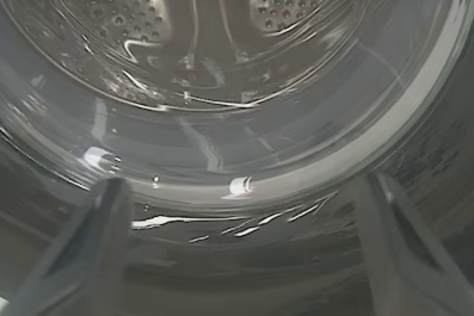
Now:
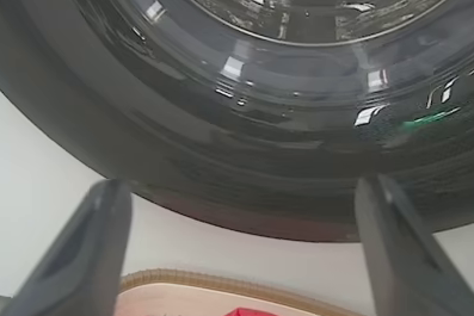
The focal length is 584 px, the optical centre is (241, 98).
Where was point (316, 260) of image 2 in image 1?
out of view
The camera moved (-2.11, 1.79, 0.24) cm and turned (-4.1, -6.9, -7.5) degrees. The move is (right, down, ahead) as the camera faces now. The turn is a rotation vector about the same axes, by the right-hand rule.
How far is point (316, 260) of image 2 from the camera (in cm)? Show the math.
Match in image 1: out of view, so can't triangulate
Depth ~ 49.3 cm
